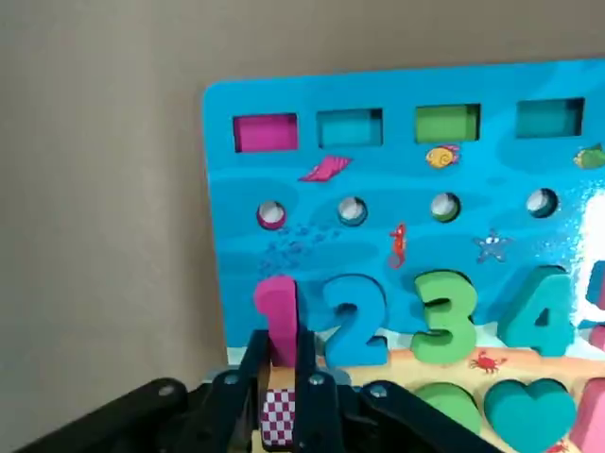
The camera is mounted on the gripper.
- vertical gripper-frame offset to the blue-and-wood rectangular puzzle board at (425,200) (inches)? Leave out the unit. Use signs: + is down.
= -2.5
- Which side would I find the blue-and-wood rectangular puzzle board at (425,200) on relative to my fingers, left or right?
= right
